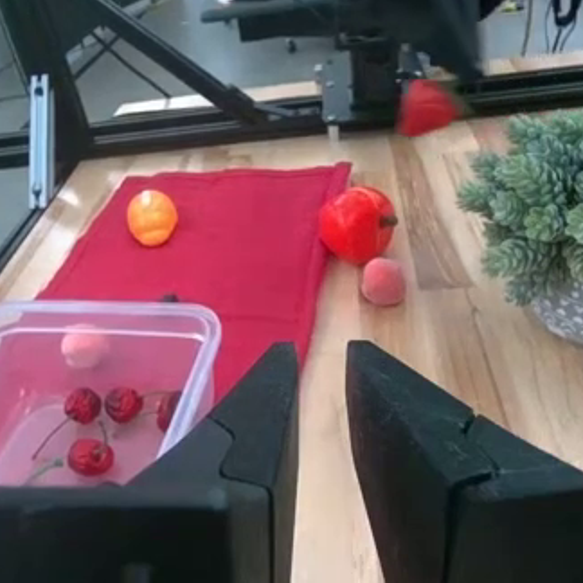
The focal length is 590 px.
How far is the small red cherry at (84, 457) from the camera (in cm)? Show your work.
Actual size ≈ 2.6 cm
Edge pixels: (67, 457), (114, 457)
Size in pixels = 114 - 67 = 47 px
Depth = focal length * actual size / size in pixels = 590 * 2.6 / 47 = 32.6 cm
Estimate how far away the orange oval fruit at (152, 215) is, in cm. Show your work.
Actual size ≈ 4.9 cm
Edge pixels: (152, 191), (152, 245)
Size in pixels = 245 - 191 = 54 px
Depth = focal length * actual size / size in pixels = 590 * 4.9 / 54 = 53.5 cm
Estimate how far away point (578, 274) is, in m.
0.298
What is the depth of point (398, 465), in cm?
7.5
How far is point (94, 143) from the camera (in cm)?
71.3
